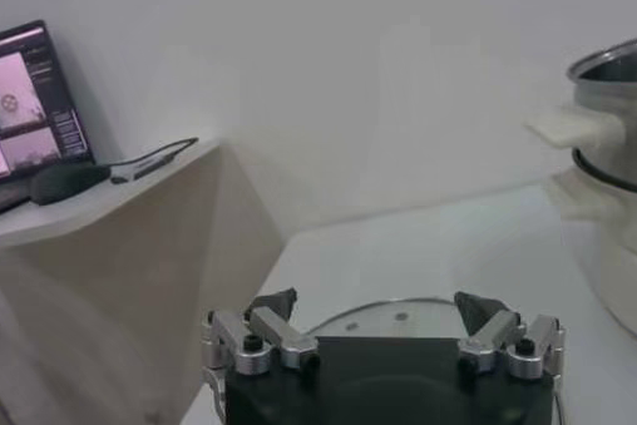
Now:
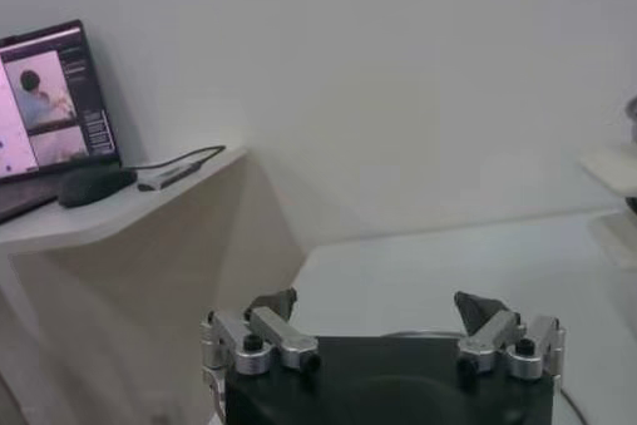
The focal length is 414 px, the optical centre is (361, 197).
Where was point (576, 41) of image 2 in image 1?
[530, 17]
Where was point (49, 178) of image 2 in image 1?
[22, 181]
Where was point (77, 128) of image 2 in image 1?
[47, 129]
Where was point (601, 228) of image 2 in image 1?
[552, 186]
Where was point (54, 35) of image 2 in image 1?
[16, 37]
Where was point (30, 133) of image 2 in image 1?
[0, 137]
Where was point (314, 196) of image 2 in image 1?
[289, 182]
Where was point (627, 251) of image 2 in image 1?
[572, 202]
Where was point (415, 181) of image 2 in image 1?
[387, 161]
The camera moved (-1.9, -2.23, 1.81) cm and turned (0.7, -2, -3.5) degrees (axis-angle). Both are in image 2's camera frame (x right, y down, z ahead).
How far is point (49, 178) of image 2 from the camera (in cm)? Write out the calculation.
Match in image 1: (22, 181)
Lens distortion: small
Corrected for the turn = (22, 181) rotated by (-0.7, 2, 3.5) degrees = (47, 167)
Parallax in y = 167 − 178 = -11 px
Pixels from centre = 167 − 197 = -30 px
Depth = (focal length × move down − pixels from centre × move ahead) ÷ parallax = (414 × (-2.23) − (-30) × 1.81) ÷ (-11) = (-923.22 − (-54.3)) ÷ (-11) = -868.92 ÷ (-11) = 79.0 cm
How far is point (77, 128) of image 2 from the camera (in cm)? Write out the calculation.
Match in image 1: (47, 129)
Lens distortion: small
Corrected for the turn = (47, 129) rotated by (-0.7, 2, 3.5) degrees = (74, 118)
Parallax in y = 118 − 128 = -10 px
Pixels from centre = 118 − 197 = -79 px
Depth = (focal length × move down − pixels from centre × move ahead) ÷ parallax = (414 × (-2.23) − (-79) × 1.81) ÷ (-10) = (-923.22 − (-142.99)) ÷ (-10) = -780.23 ÷ (-10) = 78.0 cm
